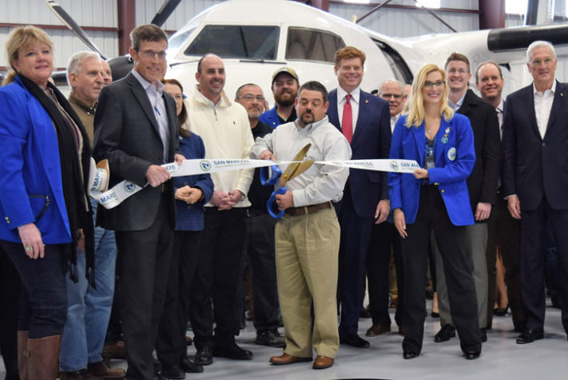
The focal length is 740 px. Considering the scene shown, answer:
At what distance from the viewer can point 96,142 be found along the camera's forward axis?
3.53 metres

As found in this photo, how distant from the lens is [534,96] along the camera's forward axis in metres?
5.03

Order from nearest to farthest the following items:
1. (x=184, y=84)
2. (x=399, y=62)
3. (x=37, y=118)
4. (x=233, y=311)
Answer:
1. (x=37, y=118)
2. (x=233, y=311)
3. (x=184, y=84)
4. (x=399, y=62)

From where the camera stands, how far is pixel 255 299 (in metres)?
5.24

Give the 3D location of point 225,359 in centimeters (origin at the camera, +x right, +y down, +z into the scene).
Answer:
(-37, 108, 470)

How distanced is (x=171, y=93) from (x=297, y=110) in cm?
85

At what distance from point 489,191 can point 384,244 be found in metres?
0.95

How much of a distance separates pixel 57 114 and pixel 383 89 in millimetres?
3301

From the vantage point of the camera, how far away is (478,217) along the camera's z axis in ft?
15.5

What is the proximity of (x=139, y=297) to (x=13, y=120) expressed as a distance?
3.15 ft

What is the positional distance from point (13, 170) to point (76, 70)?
1.25 metres

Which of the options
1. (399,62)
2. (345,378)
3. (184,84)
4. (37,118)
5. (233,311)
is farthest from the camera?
(399,62)

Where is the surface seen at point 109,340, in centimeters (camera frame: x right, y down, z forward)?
(-115, 99, 491)

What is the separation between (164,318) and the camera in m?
4.07

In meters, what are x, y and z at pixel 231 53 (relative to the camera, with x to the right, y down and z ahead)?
(-0.54, -1.42, 7.73)

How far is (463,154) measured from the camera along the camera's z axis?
179 inches

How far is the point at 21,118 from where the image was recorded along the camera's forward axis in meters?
3.22

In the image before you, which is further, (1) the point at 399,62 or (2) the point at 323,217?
(1) the point at 399,62

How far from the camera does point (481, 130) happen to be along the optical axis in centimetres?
488

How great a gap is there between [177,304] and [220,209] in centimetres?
73

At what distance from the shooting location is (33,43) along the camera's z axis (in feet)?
10.9

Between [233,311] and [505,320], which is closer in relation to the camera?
[233,311]

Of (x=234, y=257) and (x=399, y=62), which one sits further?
(x=399, y=62)
